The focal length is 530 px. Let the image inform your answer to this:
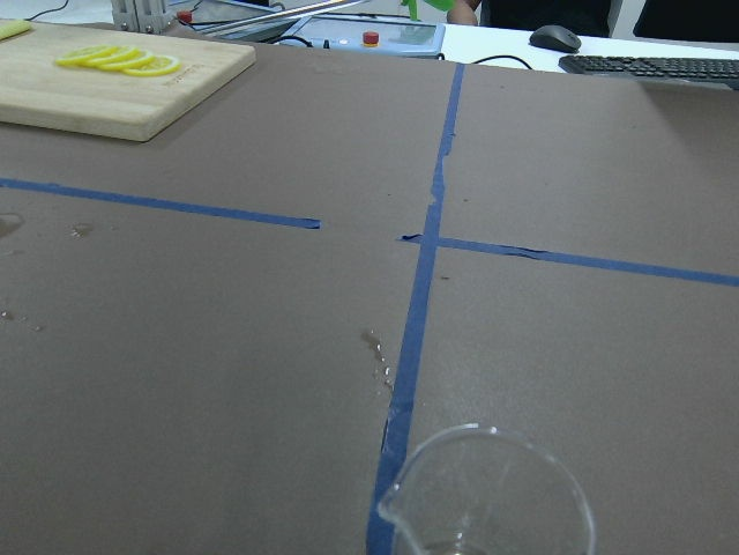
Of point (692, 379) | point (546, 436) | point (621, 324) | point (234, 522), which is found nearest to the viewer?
point (234, 522)

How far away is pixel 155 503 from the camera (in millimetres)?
194

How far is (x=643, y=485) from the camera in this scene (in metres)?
0.21

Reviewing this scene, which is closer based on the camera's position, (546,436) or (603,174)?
(546,436)

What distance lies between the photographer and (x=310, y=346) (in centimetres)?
26.0

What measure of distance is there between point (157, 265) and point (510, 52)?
3.225 feet

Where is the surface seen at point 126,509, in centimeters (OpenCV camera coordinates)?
(-8.8, 8.4, 19.2)

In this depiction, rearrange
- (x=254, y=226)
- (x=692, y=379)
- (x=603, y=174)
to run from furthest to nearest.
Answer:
(x=603, y=174), (x=254, y=226), (x=692, y=379)

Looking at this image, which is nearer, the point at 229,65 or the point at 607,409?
the point at 607,409

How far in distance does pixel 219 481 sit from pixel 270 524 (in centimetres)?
2.7

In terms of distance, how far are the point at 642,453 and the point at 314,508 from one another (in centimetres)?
13.7

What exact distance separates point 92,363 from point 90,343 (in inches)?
0.55

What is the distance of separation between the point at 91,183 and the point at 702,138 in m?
0.53

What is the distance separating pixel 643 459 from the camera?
220 millimetres

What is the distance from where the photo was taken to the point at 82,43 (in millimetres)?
580

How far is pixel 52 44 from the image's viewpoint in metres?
0.57

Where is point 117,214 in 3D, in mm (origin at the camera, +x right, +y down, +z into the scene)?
(-164, -40, 346)

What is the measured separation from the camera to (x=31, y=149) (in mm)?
413

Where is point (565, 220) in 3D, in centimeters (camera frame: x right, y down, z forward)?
(13.4, -3.8, 36.8)

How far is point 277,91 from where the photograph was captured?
540 mm

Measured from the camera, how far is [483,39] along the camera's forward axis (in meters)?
1.15

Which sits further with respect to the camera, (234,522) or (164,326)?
(164,326)

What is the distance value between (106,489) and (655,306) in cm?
28.3
